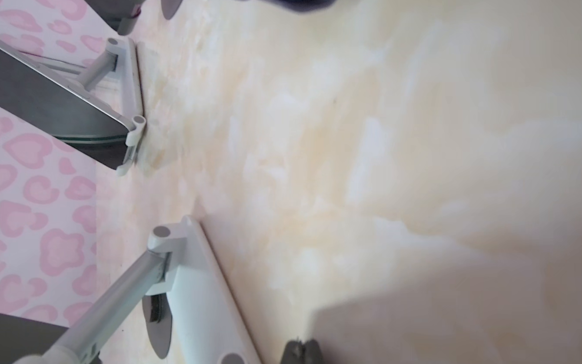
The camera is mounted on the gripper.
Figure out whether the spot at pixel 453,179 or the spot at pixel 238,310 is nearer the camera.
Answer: spot at pixel 453,179
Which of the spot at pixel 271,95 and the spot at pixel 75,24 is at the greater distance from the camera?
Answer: spot at pixel 75,24
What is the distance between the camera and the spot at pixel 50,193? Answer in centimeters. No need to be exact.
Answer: 64
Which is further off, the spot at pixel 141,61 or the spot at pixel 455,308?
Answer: spot at pixel 141,61
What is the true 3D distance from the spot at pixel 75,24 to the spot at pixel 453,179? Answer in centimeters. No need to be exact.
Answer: 76
